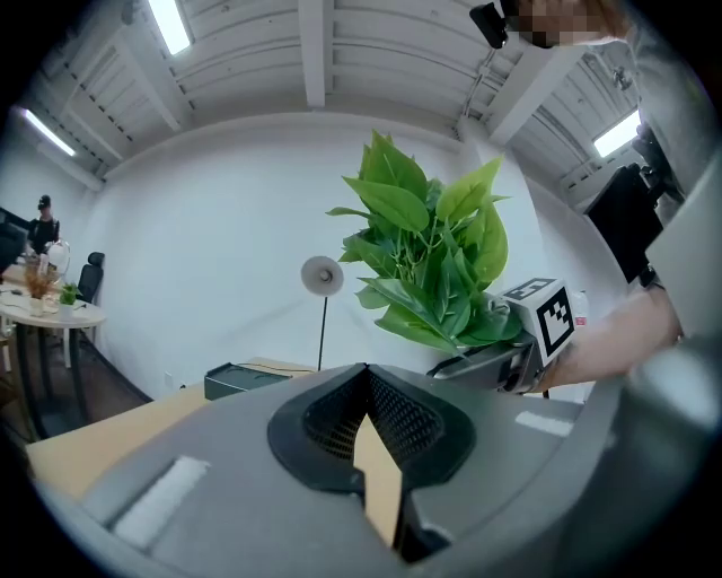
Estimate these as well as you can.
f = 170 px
the spot at <300, 211> camera range ... 0.949 m
the spot at <218, 306> camera range ... 0.818 m
the spot at <307, 273> camera range ... 0.535 m
the spot at <300, 140> camera range ... 1.020 m
